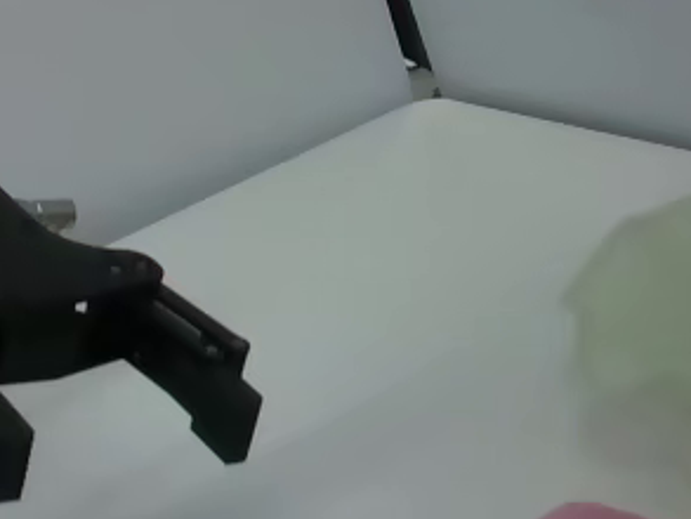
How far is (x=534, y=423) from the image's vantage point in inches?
21.84

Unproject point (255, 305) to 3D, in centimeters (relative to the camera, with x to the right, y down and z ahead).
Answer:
(-4.7, 2.4, 75.1)

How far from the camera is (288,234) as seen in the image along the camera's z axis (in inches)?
32.76

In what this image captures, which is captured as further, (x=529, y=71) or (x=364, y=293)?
(x=529, y=71)

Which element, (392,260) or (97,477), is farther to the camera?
(392,260)

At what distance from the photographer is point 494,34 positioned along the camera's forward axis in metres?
0.904

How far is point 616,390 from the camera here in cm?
46.2

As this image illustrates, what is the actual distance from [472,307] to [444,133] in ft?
0.876

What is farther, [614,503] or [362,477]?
[362,477]

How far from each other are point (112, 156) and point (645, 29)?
35.6 cm

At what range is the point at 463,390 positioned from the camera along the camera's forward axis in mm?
598

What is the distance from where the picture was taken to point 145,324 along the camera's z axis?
0.403 meters

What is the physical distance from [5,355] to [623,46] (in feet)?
1.618

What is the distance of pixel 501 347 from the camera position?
0.621m

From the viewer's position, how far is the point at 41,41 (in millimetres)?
888

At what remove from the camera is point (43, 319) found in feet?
1.255

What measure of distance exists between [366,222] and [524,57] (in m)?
0.161

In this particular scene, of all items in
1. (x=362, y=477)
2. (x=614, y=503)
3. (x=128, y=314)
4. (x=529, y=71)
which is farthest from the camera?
(x=529, y=71)

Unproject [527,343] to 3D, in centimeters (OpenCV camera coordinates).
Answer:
(7.9, 3.6, 61.9)

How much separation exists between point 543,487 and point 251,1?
1.698 feet

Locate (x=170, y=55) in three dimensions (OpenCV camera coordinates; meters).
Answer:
(-0.114, -0.133, 0.929)

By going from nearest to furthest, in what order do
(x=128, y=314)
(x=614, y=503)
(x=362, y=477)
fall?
(x=128, y=314) < (x=614, y=503) < (x=362, y=477)

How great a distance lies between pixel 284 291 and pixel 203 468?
17.0 centimetres
